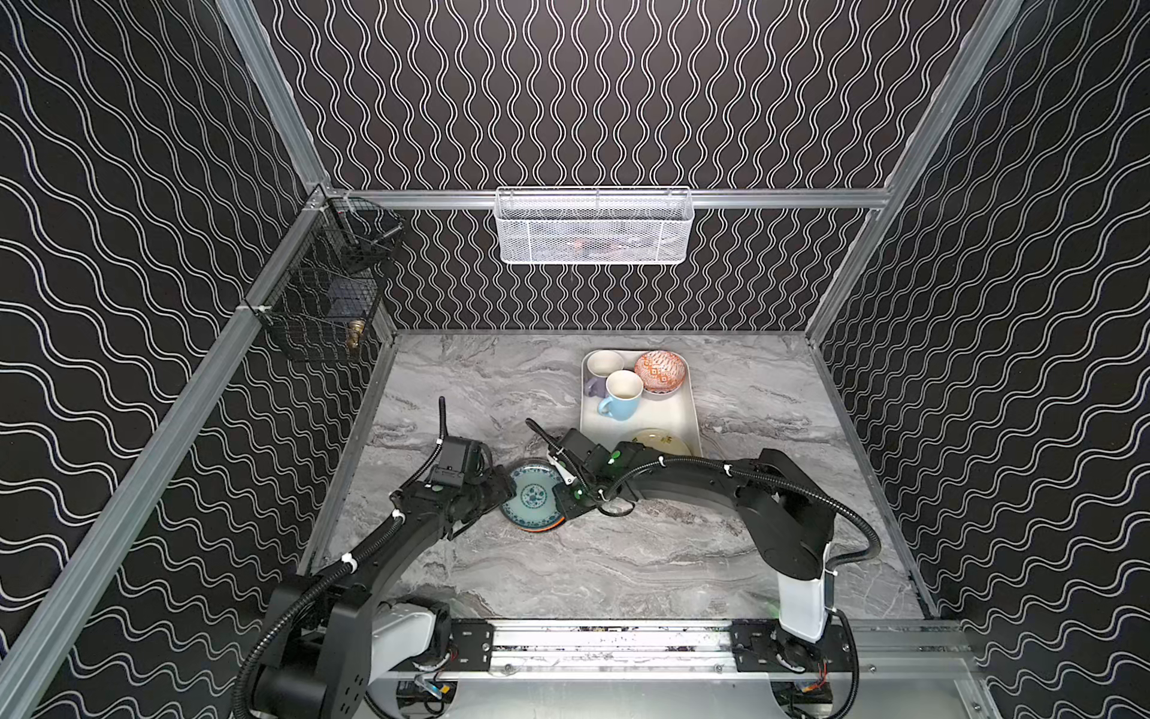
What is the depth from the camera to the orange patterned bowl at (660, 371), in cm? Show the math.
Physical size ~ 11.4 cm
Opposite edges: (636, 371), (685, 371)
Size in pixels = 685 - 636 = 49 px
Focal length ~ 450 px
Depth = focal length * physical size / size in pixels = 450 * 11.4 / 49 = 104.7 cm
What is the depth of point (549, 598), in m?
0.81
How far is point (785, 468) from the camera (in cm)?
51.9
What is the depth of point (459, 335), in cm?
122.4
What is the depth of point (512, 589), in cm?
82.1
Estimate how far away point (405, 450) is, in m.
1.00
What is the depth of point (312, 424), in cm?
92.3
